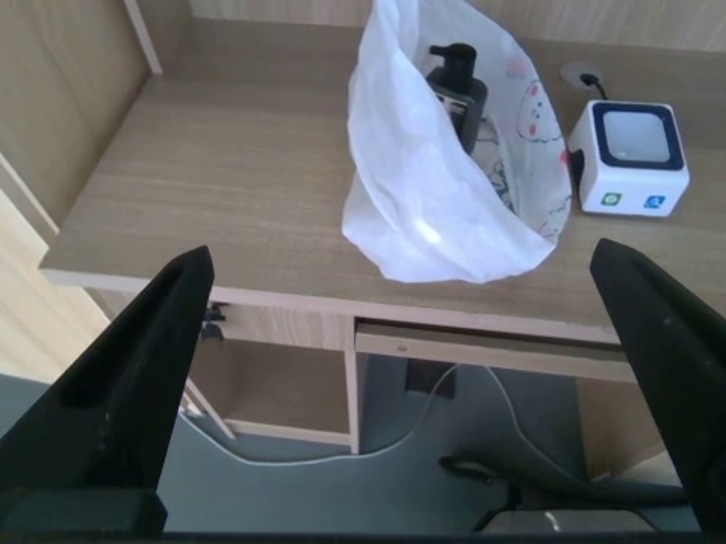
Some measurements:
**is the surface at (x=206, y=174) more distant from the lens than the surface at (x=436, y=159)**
Yes

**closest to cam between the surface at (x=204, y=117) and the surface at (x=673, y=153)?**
surface at (x=673, y=153)

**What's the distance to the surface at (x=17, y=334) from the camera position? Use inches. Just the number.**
31.7

